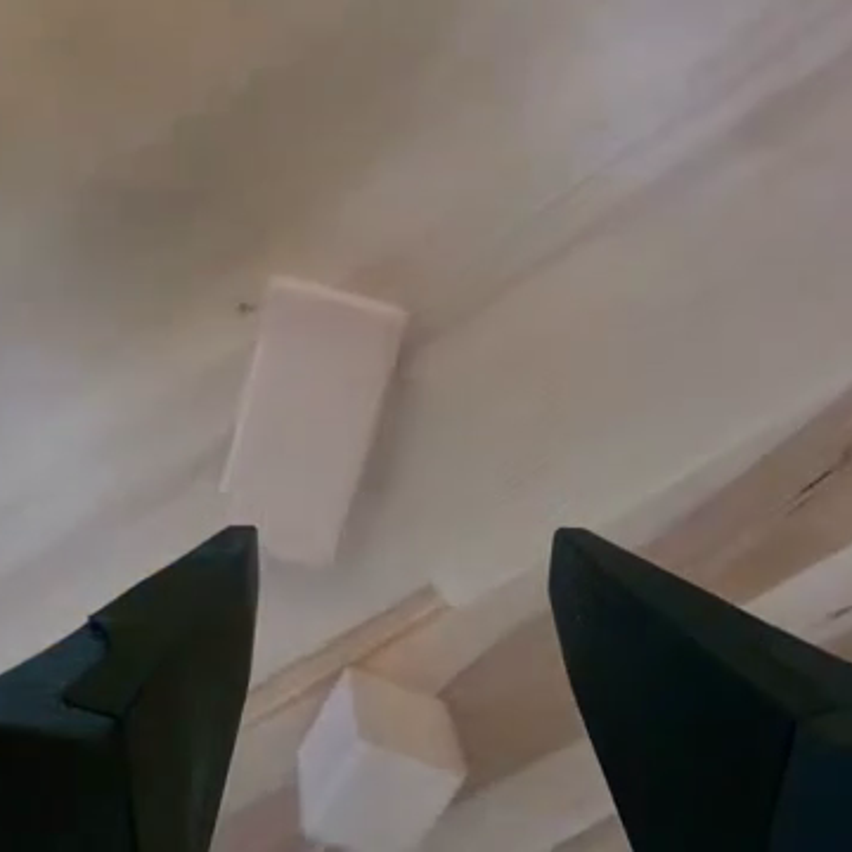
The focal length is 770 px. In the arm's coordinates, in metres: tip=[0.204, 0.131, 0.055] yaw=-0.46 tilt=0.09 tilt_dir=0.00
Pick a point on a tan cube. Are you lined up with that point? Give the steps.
Tan cube: at (379, 751)
Where the gripper would land: (368, 425)
Offset right in the image ≈ 0.000 m
Offset up in the image ≈ -0.070 m
Image right, in the arm's axes = (cos(yaw), sin(yaw)) = (cos(-0.46), sin(-0.46)) = (0.896, -0.444)
Image up, in the arm's axes = (-sin(yaw), cos(yaw)) = (0.444, 0.896)
Move = offset right × image right + offset up × image up = 0.000 × (0.896, -0.444) + (-0.070) × (0.444, 0.896) = (-0.031, -0.063) m
Target = tip + move = (0.204, 0.131) + (-0.031, -0.063) = (0.173, 0.068) m
Length of the move = √((-0.031)² + (-0.063)²) = 0.070 m
Lined up (within 0.02 m)? 0.070 ≥ 0.02, so no
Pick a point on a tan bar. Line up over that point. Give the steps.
Tan bar: at (313, 420)
Where the gripper would land: (368, 425)
Offset right in the image ≈ -0.012 m
Offset up in the image ≈ 0.002 m
Image right, in the arm's axes = (cos(yaw), sin(yaw)) = (cos(-0.46), sin(-0.46)) = (0.896, -0.444)
Image up, in the arm's axes = (-sin(yaw), cos(yaw)) = (0.444, 0.896)
Move = offset right × image right + offset up × image up = -0.012 × (0.896, -0.444) + 0.002 × (0.444, 0.896) = (-0.010, 0.007) m
Target = tip + move = (0.204, 0.131) + (-0.010, 0.007) = (0.194, 0.138) m
Length of the move = √((-0.010)² + 0.007²) = 0.012 m
Lined up before moving (within 0.02 m)? 0.012 < 0.02, so yes
